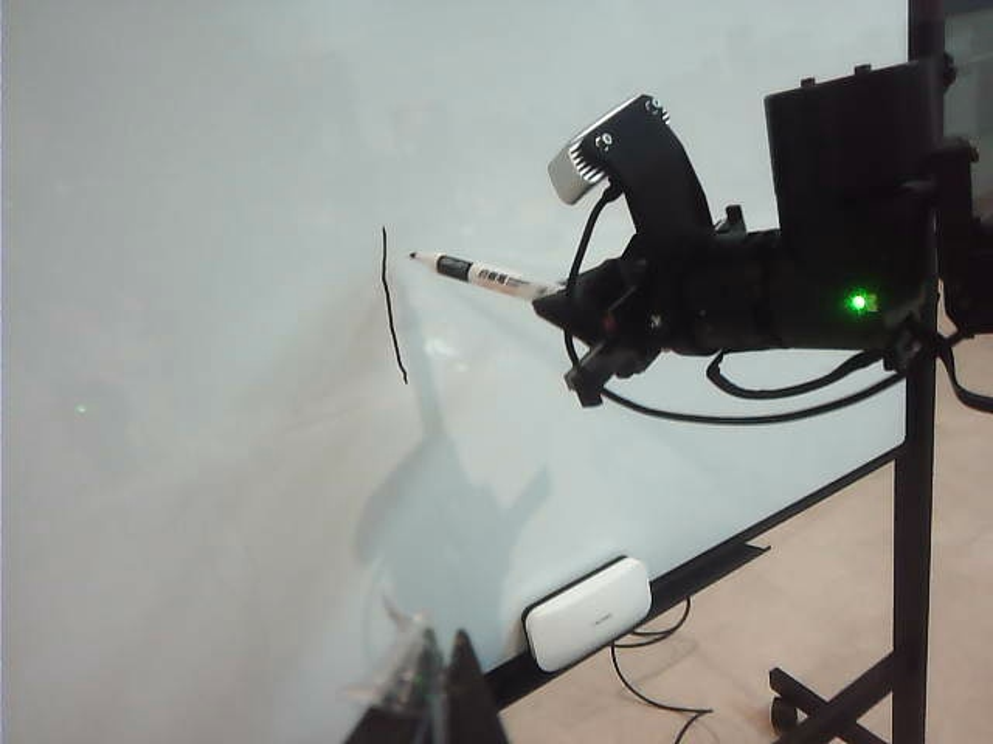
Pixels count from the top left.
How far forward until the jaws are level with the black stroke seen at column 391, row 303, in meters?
Roughly 0.413 m
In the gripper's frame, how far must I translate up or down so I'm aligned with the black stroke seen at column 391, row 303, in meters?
Down by 0.126 m
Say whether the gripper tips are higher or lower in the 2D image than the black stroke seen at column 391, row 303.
Lower
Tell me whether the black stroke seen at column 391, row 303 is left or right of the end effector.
Left
